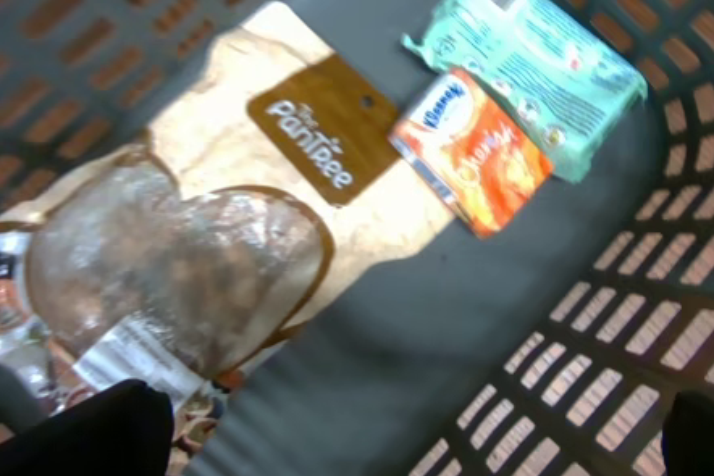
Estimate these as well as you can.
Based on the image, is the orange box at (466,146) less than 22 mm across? no
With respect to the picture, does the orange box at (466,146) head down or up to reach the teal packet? up
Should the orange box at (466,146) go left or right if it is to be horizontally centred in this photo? left
